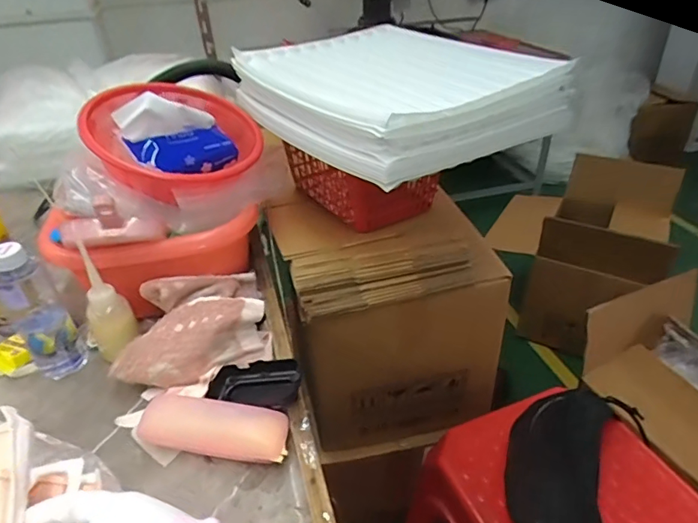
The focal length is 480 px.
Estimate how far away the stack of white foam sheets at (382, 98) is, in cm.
65.9
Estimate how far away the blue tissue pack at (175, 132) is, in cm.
65.1
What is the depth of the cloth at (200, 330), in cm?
60.6
